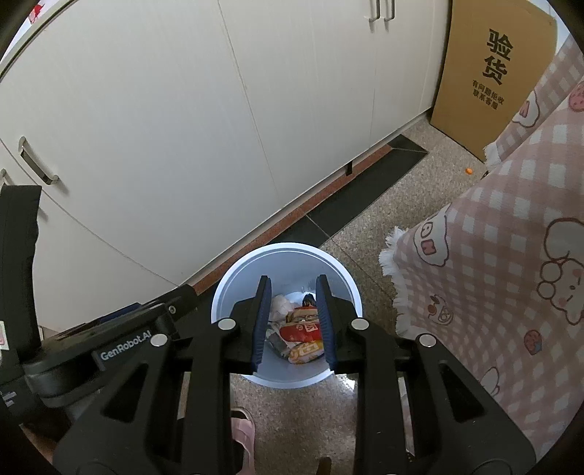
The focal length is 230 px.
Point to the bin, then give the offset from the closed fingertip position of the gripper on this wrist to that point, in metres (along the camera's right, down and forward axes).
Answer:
(284, 250), offset (-0.016, 0.008, 0.264)

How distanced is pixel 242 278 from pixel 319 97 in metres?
0.415

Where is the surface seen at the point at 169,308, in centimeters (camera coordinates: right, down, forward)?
(-7.4, 5.0, 11.3)

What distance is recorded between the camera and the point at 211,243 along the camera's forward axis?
549 mm

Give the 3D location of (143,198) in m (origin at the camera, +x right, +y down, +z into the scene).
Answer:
(-0.270, -0.048, 0.339)

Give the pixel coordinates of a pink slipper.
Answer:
[242,434]

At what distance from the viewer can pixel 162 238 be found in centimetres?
43.0

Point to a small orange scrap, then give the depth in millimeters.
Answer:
(469, 170), 720 millimeters

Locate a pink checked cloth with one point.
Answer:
(511, 255)

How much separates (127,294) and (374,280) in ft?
2.206

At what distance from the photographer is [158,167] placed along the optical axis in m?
0.324

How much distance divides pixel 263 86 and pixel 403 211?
571 mm

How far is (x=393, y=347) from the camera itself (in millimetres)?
63

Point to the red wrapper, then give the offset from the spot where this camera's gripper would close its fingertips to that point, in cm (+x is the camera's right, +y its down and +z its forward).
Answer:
(299,330), offset (1.2, 20.8, 35.2)

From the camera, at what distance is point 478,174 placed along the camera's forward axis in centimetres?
70.9

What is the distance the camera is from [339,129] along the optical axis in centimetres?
56.6

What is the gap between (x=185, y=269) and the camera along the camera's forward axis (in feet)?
1.789

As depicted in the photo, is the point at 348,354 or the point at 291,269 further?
the point at 291,269

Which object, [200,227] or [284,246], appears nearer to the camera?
[284,246]

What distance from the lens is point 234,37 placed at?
245mm

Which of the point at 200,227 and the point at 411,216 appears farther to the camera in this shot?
the point at 411,216

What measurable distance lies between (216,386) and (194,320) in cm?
66.1
